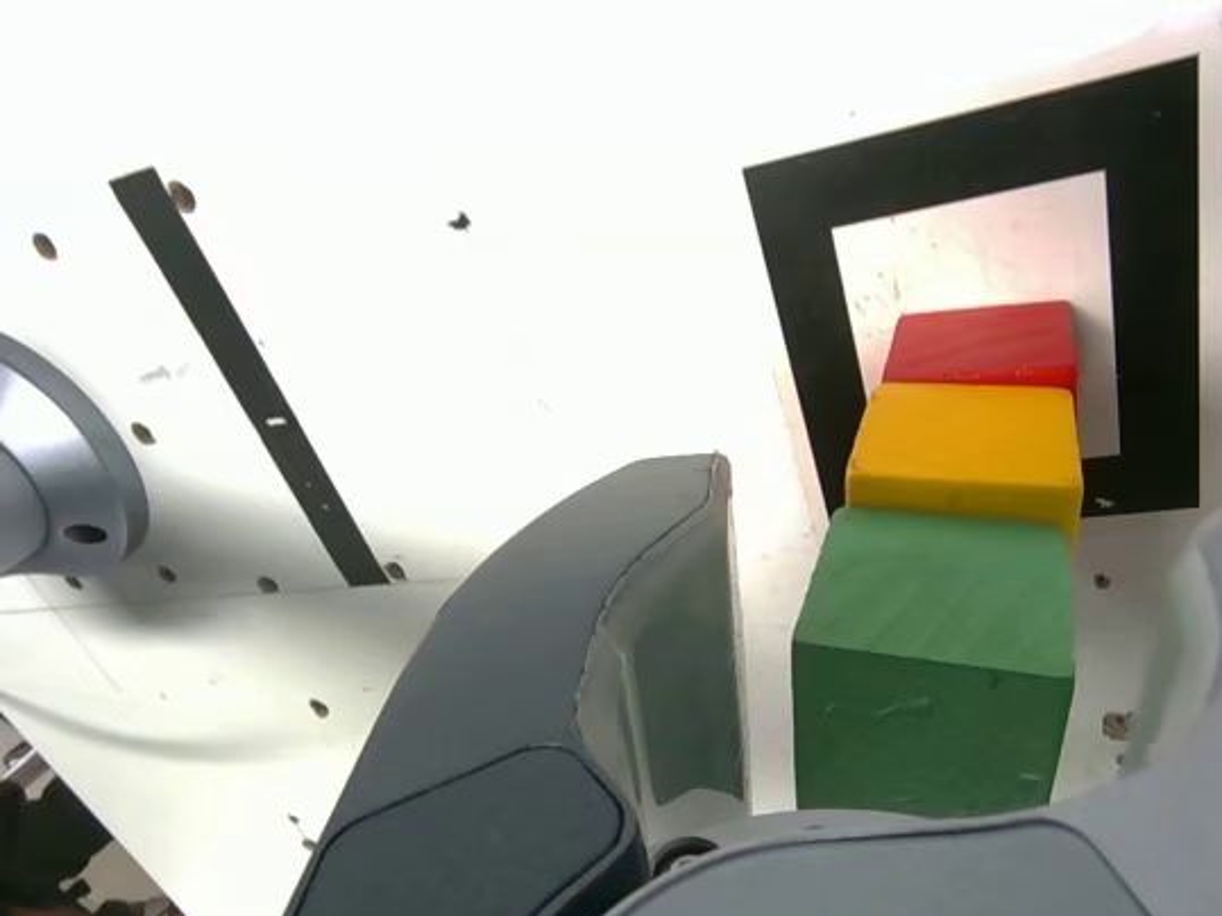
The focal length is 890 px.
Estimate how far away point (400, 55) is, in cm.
21.8
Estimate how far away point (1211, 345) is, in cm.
20.5
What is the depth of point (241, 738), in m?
0.417
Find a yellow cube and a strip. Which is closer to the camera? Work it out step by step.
Yellow cube: at (989, 452), depth ≈ 15.7 cm
Strip: at (143, 198), depth ≈ 26.2 cm
Depths: 15.7 < 26.2
Closer to the camera: yellow cube
